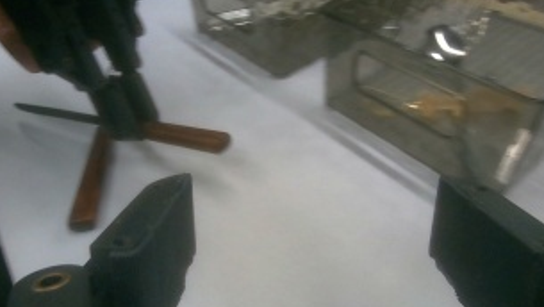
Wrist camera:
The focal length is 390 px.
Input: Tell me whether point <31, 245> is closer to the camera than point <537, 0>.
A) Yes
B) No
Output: A
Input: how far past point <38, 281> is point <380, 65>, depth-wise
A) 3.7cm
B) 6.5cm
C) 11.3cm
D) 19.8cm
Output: D
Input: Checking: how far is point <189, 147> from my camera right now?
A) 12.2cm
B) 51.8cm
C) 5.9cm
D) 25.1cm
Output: D
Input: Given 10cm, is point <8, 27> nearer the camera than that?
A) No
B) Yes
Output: A
